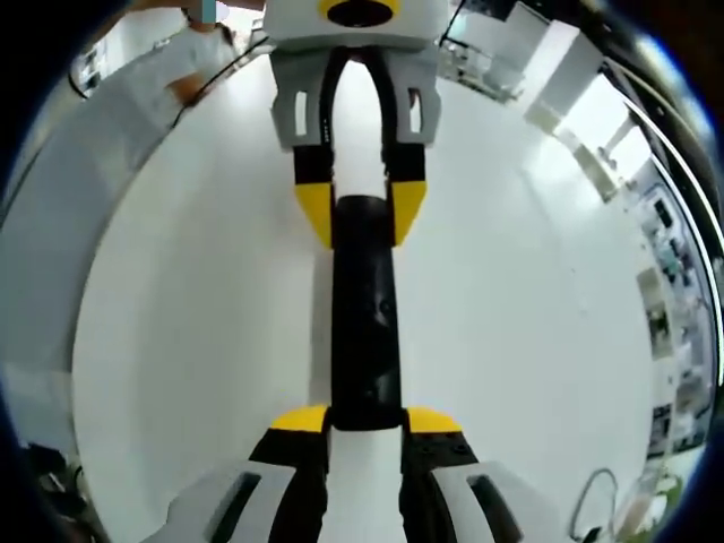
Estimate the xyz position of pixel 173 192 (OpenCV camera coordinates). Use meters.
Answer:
(-0.197, -0.100, 0.175)

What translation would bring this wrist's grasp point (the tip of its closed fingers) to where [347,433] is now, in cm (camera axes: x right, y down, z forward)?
(-2.2, 4.1, 1.0)

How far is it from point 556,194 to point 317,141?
1.613 ft

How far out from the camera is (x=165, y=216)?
164 mm

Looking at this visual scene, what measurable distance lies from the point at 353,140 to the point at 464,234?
0.557 ft

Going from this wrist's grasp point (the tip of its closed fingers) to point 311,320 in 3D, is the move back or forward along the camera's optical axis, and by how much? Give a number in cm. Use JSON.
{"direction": "forward", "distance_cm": 3.4}

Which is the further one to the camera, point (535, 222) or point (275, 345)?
point (535, 222)

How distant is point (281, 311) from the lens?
0.160m

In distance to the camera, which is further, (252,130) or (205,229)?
(252,130)

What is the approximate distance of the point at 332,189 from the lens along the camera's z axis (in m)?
0.130

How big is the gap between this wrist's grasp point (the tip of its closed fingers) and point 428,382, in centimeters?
5.1

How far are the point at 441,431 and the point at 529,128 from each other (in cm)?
91.2

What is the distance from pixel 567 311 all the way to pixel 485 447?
0.671ft

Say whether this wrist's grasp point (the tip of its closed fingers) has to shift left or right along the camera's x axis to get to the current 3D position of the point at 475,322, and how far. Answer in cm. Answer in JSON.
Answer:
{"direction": "right", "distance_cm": 8.4}

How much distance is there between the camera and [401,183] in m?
0.128

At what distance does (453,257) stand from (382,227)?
9.1 cm

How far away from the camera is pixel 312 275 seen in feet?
0.572

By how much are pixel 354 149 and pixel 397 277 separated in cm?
16.3

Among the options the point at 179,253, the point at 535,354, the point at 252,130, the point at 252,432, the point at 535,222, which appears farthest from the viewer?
the point at 535,222

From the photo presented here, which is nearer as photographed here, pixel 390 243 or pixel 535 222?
pixel 390 243

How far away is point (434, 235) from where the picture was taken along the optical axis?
0.700ft

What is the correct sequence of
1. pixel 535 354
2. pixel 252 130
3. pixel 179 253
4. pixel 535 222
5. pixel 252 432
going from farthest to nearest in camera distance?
pixel 535 222
pixel 252 130
pixel 535 354
pixel 179 253
pixel 252 432

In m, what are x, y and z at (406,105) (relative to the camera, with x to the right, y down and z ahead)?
(0.023, -0.100, 0.100)

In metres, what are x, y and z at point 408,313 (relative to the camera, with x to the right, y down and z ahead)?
(0.034, 0.019, 0.178)

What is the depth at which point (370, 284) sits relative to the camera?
5.19 inches

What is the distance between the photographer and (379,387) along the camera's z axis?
11.2 centimetres

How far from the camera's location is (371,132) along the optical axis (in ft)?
0.859
